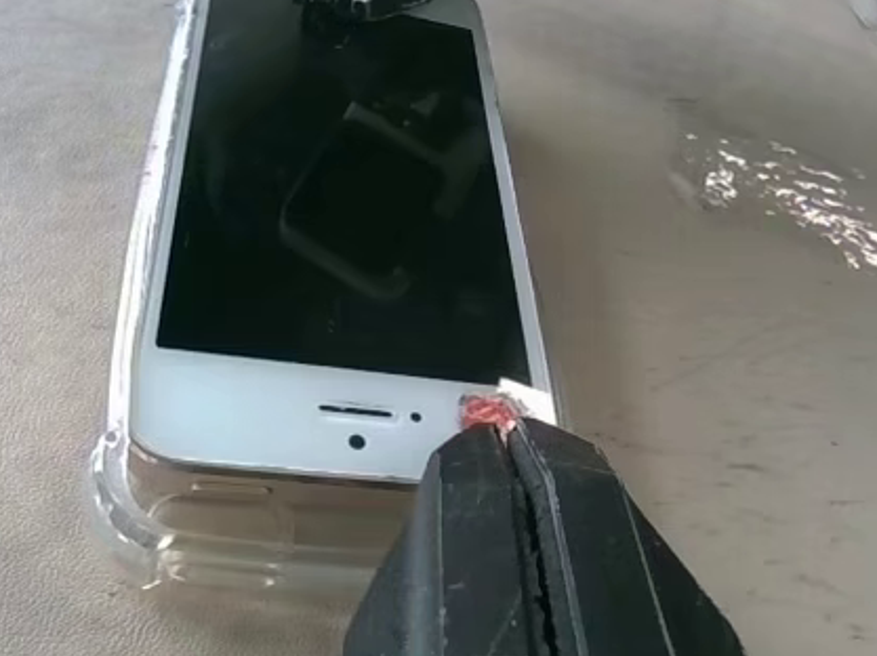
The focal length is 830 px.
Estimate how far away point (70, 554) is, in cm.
9.9
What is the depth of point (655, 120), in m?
0.20
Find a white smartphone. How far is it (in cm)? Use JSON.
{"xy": [284, 347], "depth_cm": 11.1}
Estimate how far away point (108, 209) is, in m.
0.14
